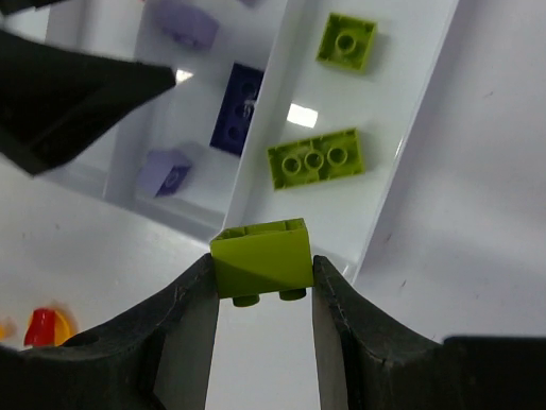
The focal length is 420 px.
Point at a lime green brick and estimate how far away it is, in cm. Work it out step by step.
Position in the image: (263, 257)
Edges: (215, 270), (311, 257)
Span in pixels = √((311 − 215)² + (270 − 257)²) = 97 px
Real span ≈ 3.1 cm
Depth = focal length × real span ÷ span in pixels = 420 × 3.1 ÷ 97 = 13.4 cm
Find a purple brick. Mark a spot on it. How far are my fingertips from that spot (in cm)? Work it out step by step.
Where the fingertips would meet: pixel (265, 264), depth ≈ 14.9 cm
Purple brick: pixel (164, 171), depth ≈ 30.2 cm
Forward = object depth − fingertip depth = 30.2 − 14.9 = 15.3 cm
Right of the fingertips ≈ -7.9 cm
Down from the fingertips ≈ -4.8 cm
Distance = √(forward² + right² + down²) = √(15.3² + (-7.9)² + (-4.8)²) = 17.9 cm
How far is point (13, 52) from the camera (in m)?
0.16
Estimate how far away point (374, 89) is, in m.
0.29
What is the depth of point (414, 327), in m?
0.30
